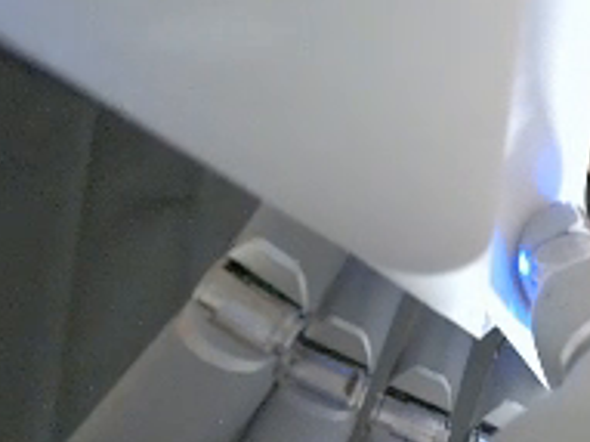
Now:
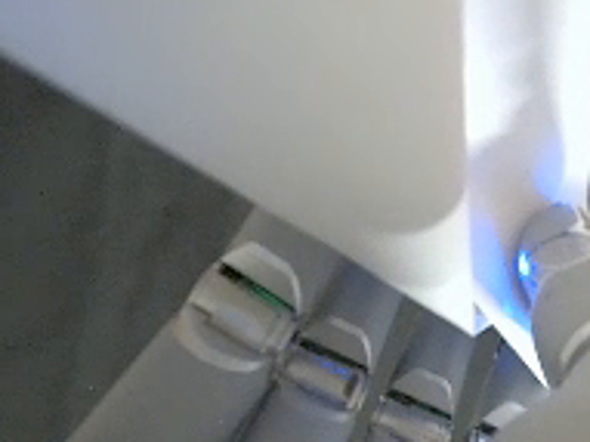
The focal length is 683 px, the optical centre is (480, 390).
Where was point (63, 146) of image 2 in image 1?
[153, 261]
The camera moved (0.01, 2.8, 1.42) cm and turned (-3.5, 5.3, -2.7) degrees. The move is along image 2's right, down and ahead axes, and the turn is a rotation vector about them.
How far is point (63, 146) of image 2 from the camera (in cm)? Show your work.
In image 1: (153, 261)
Lens distortion: small, but non-square pixels can throw off triangulation
Depth ~ 58.7 cm
